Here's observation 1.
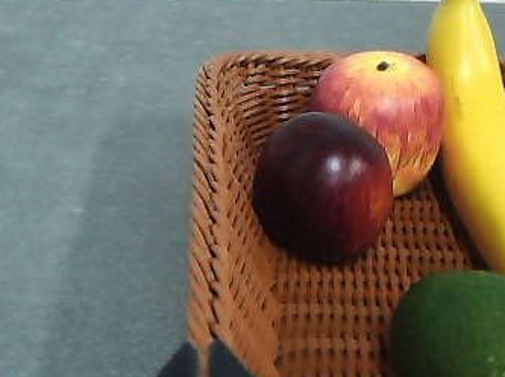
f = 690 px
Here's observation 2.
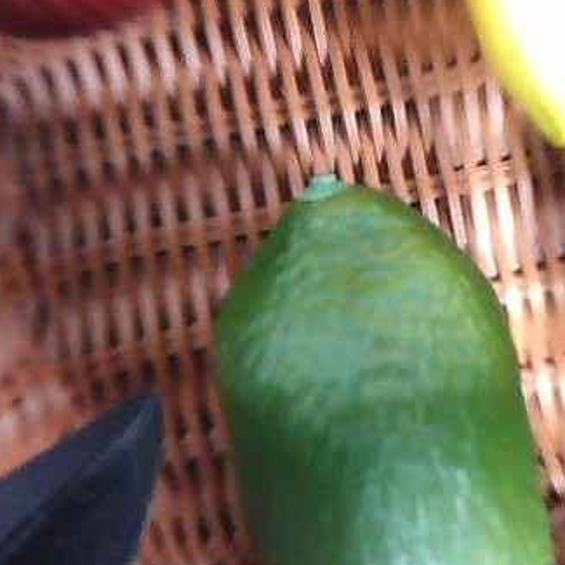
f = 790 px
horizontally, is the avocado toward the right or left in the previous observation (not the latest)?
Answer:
Right.
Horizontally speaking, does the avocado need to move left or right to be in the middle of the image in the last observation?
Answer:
Left.
